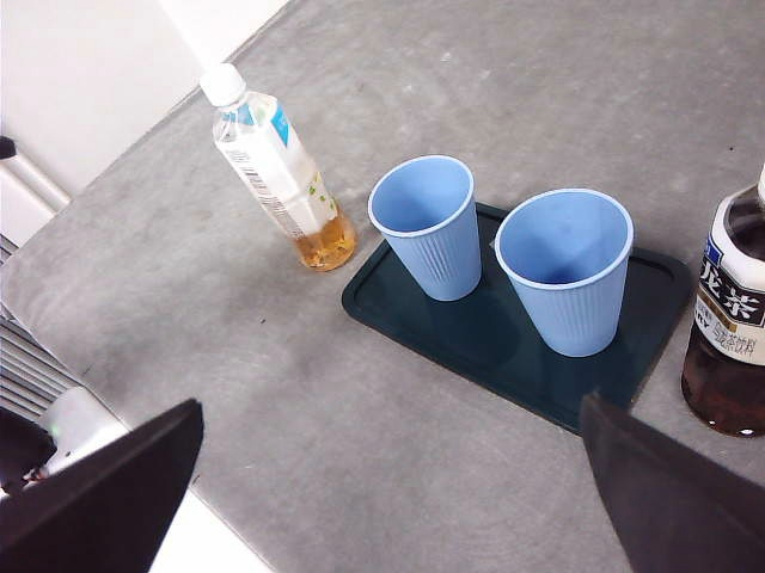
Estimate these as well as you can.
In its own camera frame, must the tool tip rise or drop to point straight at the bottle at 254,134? Up.
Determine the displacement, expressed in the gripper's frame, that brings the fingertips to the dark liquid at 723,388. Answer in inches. 7.4 inches right, 3.7 inches down, 6.3 inches forward.
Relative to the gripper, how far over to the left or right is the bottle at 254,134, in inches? 4.3 inches left.
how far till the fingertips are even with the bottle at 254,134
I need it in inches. About 13.3 inches.
